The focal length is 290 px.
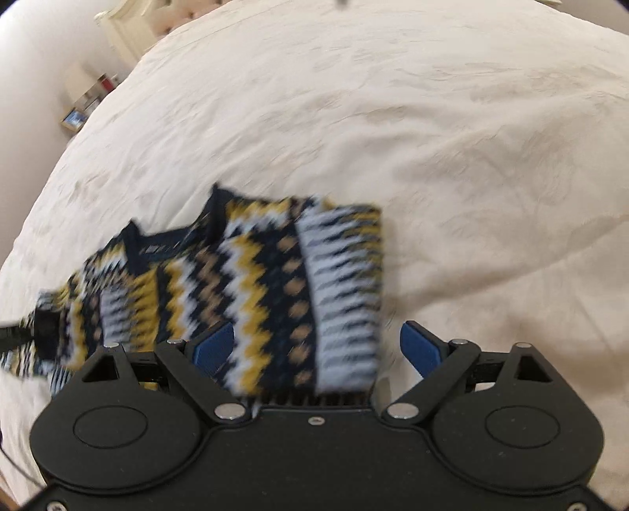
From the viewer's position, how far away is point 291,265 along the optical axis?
20.1cm

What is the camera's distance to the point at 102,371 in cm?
7.0

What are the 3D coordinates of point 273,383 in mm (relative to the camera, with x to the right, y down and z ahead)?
(-29, 78, 171)

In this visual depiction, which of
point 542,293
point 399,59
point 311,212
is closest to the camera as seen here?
point 542,293

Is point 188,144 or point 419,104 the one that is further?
point 188,144

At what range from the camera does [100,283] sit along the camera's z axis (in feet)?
0.938

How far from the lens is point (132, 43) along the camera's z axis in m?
1.018

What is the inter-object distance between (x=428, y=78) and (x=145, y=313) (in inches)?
14.96

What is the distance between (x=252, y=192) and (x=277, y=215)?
6.6 centimetres

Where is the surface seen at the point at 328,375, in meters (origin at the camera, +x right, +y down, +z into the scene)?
(0.005, 0.069, 0.164)

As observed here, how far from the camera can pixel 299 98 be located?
1.063 ft

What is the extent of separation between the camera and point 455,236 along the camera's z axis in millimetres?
184

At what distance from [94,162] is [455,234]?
73.2 cm

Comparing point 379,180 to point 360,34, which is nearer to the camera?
point 379,180

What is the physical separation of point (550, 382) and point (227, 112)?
440mm

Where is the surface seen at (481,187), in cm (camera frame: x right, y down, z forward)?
(11.8, -5.2, 18.8)

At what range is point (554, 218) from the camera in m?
0.151

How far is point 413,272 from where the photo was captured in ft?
0.615

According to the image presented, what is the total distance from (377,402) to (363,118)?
0.823ft

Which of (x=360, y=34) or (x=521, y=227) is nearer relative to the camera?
(x=521, y=227)

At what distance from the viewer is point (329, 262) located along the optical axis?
19.3cm

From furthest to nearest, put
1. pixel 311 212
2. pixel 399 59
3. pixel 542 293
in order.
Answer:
pixel 399 59, pixel 311 212, pixel 542 293

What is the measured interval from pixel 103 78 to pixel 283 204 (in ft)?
5.890
